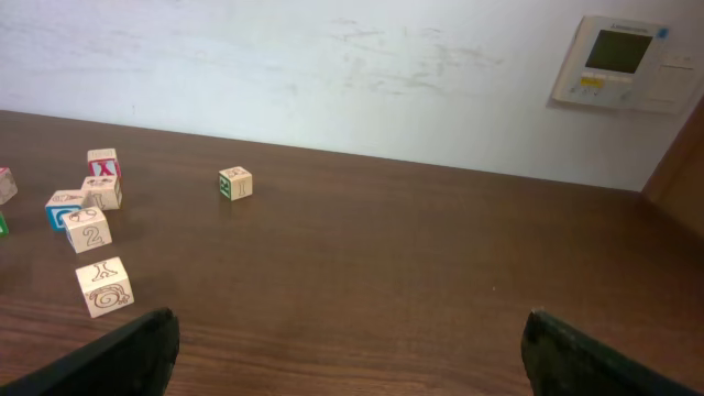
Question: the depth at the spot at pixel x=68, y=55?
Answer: 56.0 cm

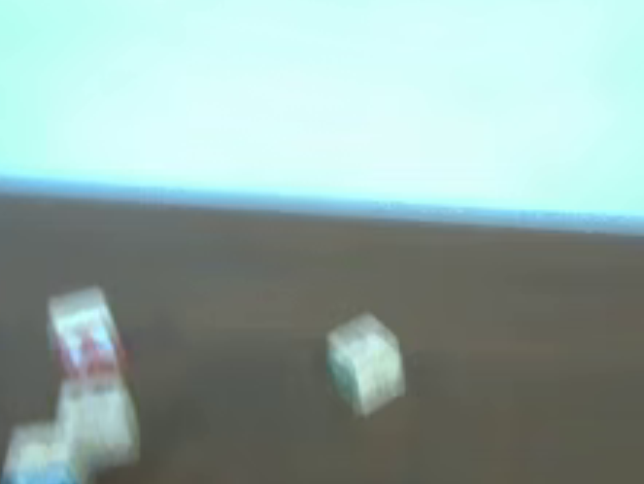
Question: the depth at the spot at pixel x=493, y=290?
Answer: 63.0 cm

